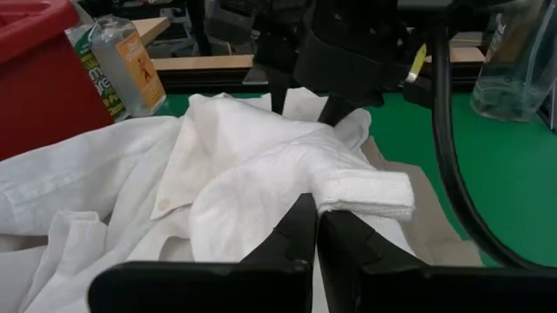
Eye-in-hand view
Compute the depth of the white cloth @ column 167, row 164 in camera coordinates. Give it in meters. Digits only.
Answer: 0.243
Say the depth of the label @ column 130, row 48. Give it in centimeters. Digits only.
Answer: 44.1
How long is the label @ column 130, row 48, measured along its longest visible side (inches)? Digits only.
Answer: 4.5
